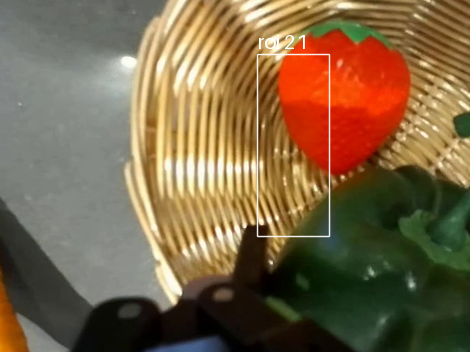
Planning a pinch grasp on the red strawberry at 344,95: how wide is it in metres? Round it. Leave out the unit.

0.04

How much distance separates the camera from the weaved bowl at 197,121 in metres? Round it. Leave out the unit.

0.19

